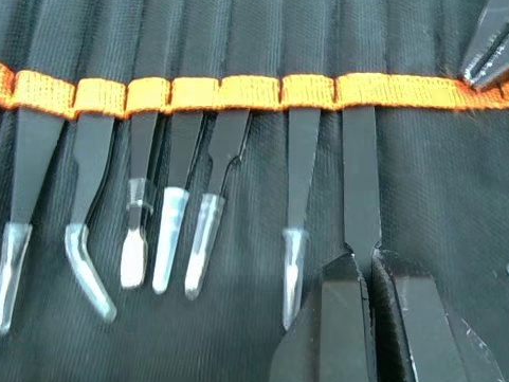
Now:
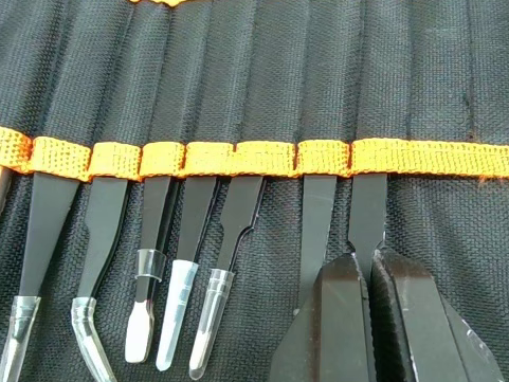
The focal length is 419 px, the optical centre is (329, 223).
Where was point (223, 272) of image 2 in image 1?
[214, 199]
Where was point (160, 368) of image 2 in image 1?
[156, 290]
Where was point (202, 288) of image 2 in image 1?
[194, 214]
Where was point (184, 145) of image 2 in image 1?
[170, 81]
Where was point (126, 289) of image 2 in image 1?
[118, 218]
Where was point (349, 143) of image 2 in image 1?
[333, 78]
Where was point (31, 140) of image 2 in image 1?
[14, 73]
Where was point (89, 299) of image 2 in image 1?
[82, 227]
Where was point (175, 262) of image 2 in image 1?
[166, 190]
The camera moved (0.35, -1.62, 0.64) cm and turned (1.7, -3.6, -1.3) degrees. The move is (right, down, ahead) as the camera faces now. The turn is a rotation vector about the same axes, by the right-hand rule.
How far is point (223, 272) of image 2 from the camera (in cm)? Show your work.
In image 1: (214, 199)
Lens distortion: small
With the camera's turn undone = (214, 199) rotated by (-1.7, 3.6, 1.3) degrees = (242, 209)
Disparity in y = 209 - 272 = -63 px
Pixels from centre = 209 - 223 = -14 px
Depth = (focal length * move down - pixels from centre * move ahead) / disparity = (419 * (-1.62) - (-14) * 0.64) / (-63) = (-678.78 - (-8.96)) / (-63) = -669.82 / (-63) = 10.6 cm
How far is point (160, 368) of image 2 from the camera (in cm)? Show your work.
In image 1: (156, 290)
Lens distortion: small
With the camera's turn undone = (156, 290) rotated by (-1.7, 3.6, 1.3) degrees = (184, 297)
Disparity in y = 297 - 368 = -71 px
Pixels from centre = 297 - 223 = 74 px
Depth = (focal length * move down - pixels from centre * move ahead) / disparity = (419 * (-1.62) - 74 * 0.64) / (-71) = (-678.78 - 47.36) / (-71) = -726.14 / (-71) = 10.2 cm
